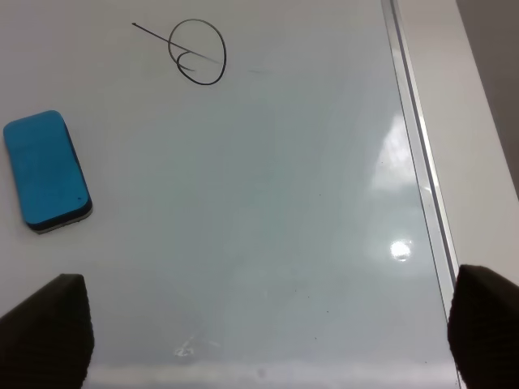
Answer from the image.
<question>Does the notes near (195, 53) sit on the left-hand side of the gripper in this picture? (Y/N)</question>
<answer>Y</answer>
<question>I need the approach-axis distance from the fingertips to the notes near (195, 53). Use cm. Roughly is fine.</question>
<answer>44 cm</answer>
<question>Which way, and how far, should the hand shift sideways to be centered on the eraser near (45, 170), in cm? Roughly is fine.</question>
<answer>left 17 cm</answer>
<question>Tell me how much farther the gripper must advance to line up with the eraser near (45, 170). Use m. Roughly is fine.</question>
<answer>0.29 m</answer>
